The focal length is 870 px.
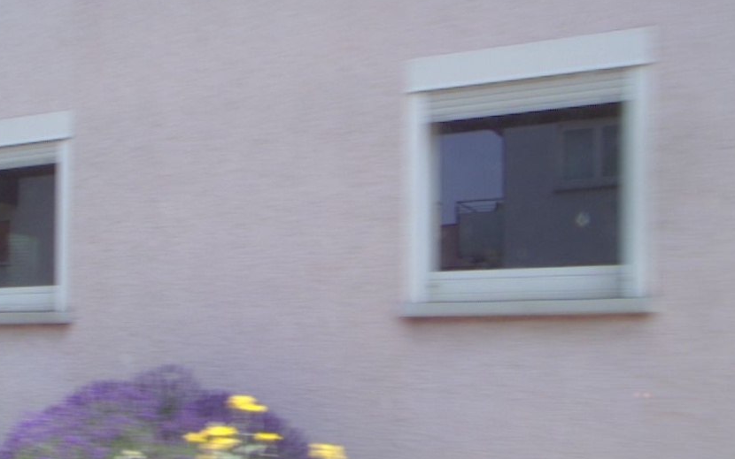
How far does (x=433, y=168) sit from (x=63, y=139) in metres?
2.62

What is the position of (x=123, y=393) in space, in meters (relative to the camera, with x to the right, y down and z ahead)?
(-1.39, 0.89, 4.78)

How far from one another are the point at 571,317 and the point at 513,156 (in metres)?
3.93

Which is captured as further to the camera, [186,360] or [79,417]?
[186,360]

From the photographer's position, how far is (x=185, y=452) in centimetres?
438

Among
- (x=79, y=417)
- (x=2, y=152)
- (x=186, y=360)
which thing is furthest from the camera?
(x=2, y=152)

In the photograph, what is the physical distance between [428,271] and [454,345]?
18.7 inches

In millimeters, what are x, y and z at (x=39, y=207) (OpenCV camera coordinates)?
(-3742, -260, 9656)

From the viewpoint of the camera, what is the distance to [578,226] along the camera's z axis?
8.34m

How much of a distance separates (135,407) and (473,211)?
183 inches

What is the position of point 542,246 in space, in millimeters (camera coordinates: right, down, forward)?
(1601, 169, 8405)

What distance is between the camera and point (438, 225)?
17.0 feet

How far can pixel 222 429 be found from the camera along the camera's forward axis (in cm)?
372

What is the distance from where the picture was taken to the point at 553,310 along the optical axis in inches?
188

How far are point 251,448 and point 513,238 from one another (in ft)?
14.9

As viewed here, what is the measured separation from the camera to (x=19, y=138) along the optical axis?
243 inches

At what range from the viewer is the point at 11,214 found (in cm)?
936

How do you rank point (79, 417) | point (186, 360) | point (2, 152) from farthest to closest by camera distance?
point (2, 152) → point (186, 360) → point (79, 417)

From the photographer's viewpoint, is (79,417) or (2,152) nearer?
(79,417)

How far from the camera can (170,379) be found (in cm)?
543

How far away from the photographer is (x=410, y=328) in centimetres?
505

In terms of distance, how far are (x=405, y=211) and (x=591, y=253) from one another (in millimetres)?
3572
